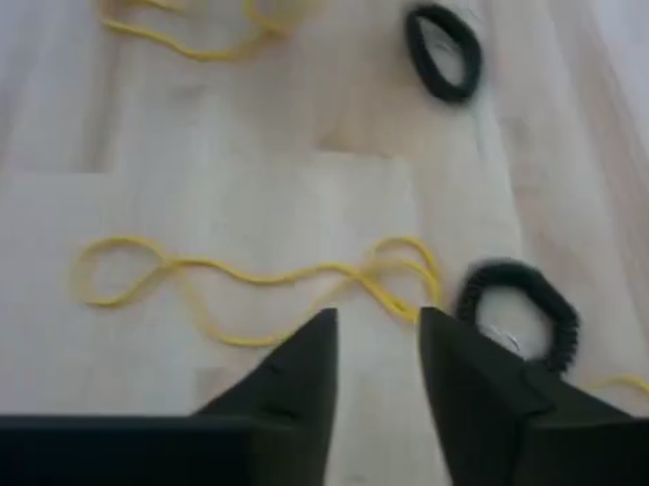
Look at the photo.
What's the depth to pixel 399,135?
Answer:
about 204mm
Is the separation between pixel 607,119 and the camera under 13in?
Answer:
yes
